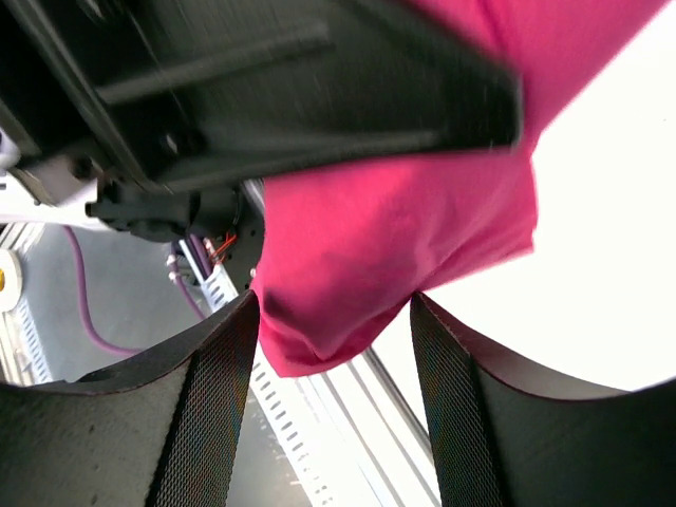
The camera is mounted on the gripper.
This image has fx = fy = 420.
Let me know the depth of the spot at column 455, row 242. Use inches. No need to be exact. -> about 4 in
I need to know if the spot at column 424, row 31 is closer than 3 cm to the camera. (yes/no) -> no
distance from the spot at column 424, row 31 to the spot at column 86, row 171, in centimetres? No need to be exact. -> about 8 cm
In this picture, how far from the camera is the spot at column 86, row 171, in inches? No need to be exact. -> about 4 in
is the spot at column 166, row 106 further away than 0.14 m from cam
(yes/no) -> no
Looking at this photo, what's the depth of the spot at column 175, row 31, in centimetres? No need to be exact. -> about 8 cm
